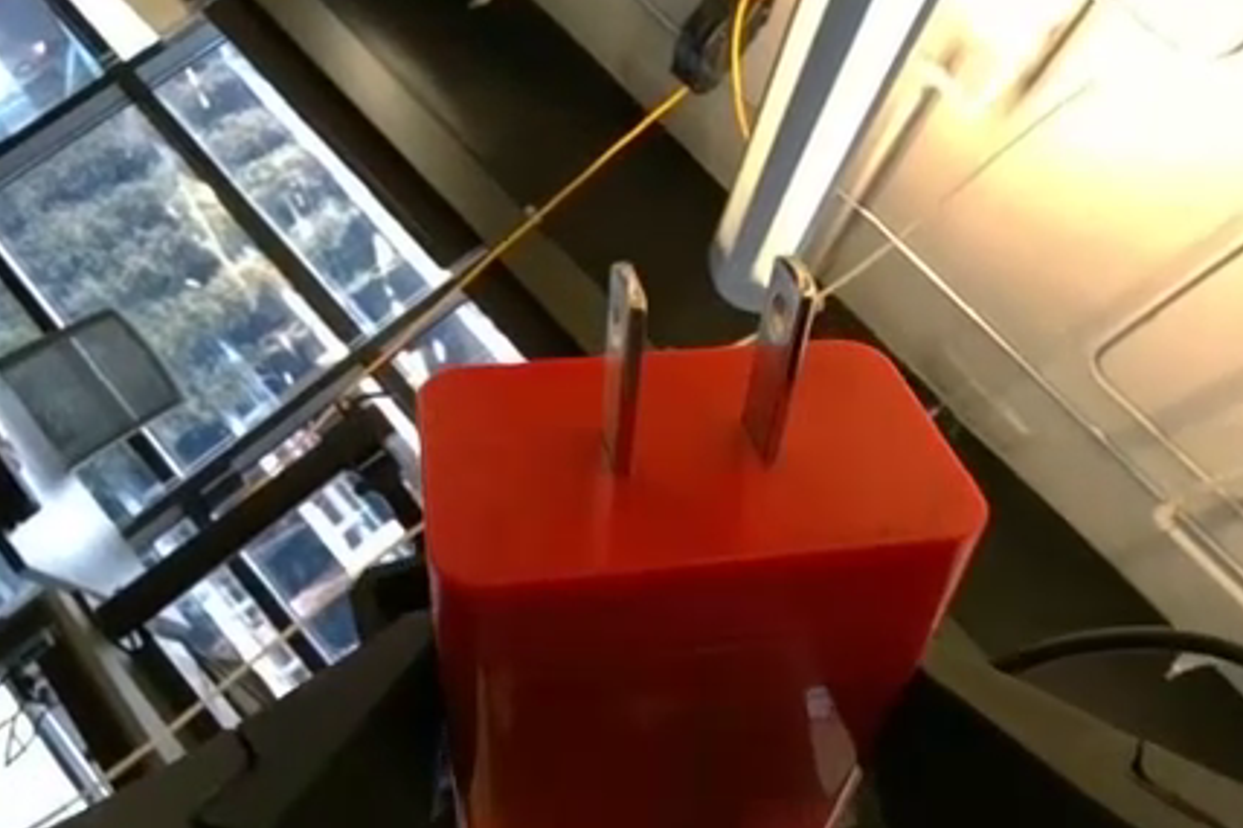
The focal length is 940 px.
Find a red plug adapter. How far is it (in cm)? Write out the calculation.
Position in the image: (686, 617)
Opposite edges: (432, 595), (983, 530)
Size in the image = √((983 - 432)² + (595 - 530)²) = 555 px
Actual size ≈ 4.5 cm
Depth = focal length × actual size / size in the image = 940 × 4.5 / 555 = 7.6 cm
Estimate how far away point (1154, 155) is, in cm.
227.0
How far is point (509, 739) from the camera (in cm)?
8.5
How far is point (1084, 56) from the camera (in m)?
2.232
